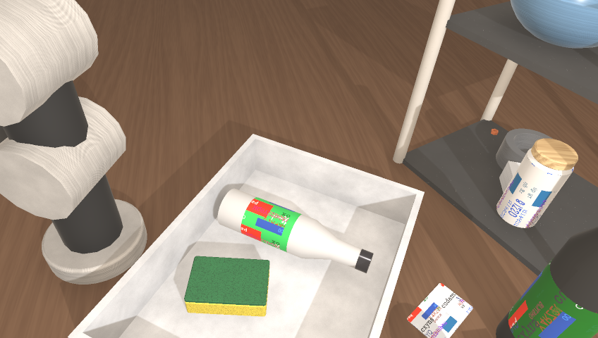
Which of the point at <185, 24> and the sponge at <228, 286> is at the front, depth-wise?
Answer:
the sponge at <228, 286>
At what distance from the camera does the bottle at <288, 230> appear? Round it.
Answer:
58 cm
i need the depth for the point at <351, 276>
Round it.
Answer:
59 cm
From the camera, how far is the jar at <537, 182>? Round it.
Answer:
60 cm
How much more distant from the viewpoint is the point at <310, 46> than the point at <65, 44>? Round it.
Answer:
74 cm
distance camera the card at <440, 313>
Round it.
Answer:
56 cm
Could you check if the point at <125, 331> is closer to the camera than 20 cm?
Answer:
no
